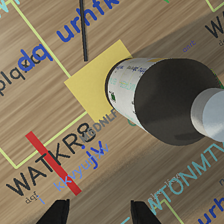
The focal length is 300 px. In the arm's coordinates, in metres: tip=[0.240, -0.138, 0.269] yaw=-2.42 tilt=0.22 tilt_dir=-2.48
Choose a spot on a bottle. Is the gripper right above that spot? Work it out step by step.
Bottle: pixel (175, 100)
Spot straight below the gripper: (67, 128)
Gap right in the picture ≈ 0.055 m
Gap up in the picture ≈ 0.050 m
Picture right, in the arm's axes = (cos(yaw), sin(yaw)) = (cos(-2.42), sin(-2.42)) = (-0.751, -0.661)
Picture up, in the arm's axes = (-sin(yaw), cos(yaw)) = (0.661, -0.751)
Move = gap right * picture right + gap up * picture up = 0.055 * (-0.751, -0.661) + 0.050 * (0.661, -0.751) = (-0.008, -0.074) m
New position = tip + move = (0.240, -0.138) + (-0.008, -0.074) = (0.232, -0.212) m
Distance to move = sqrt((-0.008)^2 + (-0.074)^2) = 0.074 m
Lined up (within 0.02 m)? 0.074 >= 0.02, so no
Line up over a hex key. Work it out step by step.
Hex key: pixel (81, 9)
Spot straight below the gripper: (67, 128)
Gap right in the picture ≈ 0.013 m
Gap up in the picture ≈ 0.126 m
Picture right, in the arm's axes = (cos(yaw), sin(yaw)) = (cos(-2.42), sin(-2.42)) = (-0.751, -0.661)
Picture up, in the arm's axes = (-sin(yaw), cos(yaw)) = (0.661, -0.751)
Move = gap right * picture right + gap up * picture up = 0.013 * (-0.751, -0.661) + 0.126 * (0.661, -0.751) = (0.074, -0.103) m
New position = tip + move = (0.240, -0.138) + (0.074, -0.103) = (0.314, -0.241) m
Distance to move = sqrt(0.074^2 + (-0.103)^2) = 0.127 m
Lined up already (within 0.02 m)? 0.127 >= 0.02, so no
